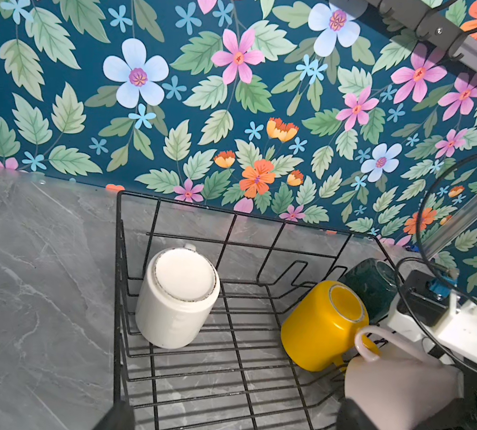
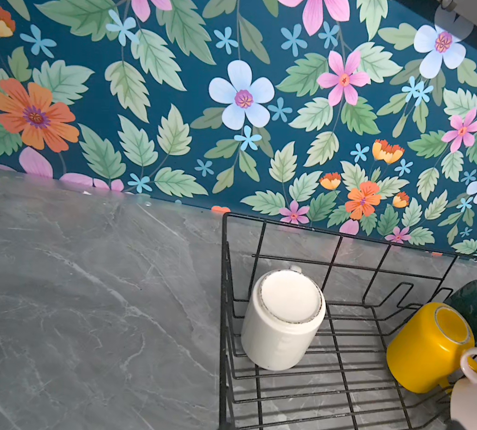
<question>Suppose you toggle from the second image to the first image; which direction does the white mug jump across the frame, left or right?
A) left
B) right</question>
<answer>A</answer>
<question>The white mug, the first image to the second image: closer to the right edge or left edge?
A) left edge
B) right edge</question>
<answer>B</answer>
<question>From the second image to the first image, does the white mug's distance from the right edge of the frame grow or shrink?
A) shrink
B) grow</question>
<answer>B</answer>
